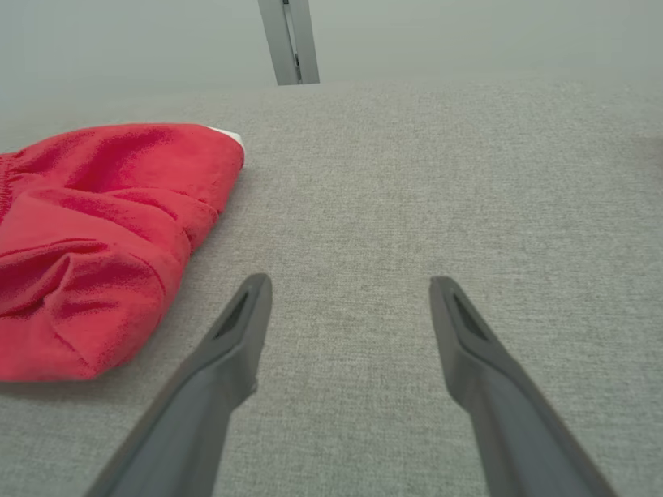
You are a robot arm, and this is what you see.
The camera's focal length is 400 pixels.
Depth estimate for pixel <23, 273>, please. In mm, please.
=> 159 mm
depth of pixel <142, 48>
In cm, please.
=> 70.6 cm
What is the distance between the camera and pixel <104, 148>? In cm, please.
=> 22.3 cm
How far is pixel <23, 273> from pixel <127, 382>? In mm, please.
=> 61 mm
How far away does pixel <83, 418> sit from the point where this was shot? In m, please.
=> 0.163 m
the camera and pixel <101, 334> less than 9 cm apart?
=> no
